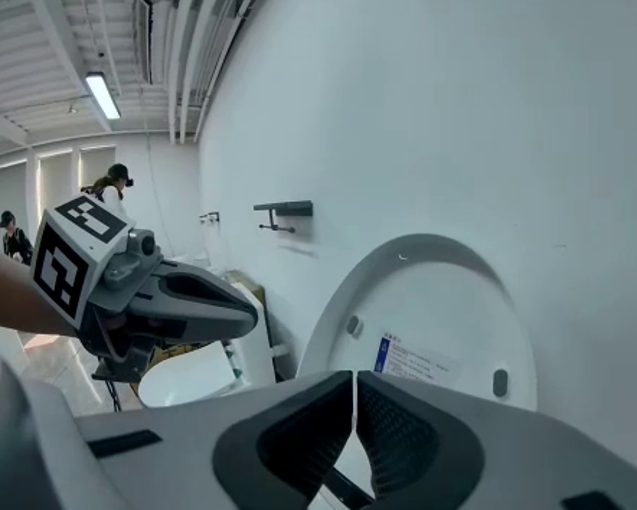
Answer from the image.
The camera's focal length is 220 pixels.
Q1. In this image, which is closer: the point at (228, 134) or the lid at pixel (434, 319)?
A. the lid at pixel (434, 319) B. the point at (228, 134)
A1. A

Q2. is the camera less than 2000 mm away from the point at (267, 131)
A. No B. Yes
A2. B

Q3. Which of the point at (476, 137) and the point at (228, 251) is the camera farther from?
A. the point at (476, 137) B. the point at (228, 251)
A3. B

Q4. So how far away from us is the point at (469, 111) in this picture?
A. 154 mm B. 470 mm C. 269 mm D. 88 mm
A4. C

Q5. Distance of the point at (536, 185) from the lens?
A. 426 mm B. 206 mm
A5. B

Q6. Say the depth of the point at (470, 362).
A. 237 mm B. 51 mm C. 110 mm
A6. A

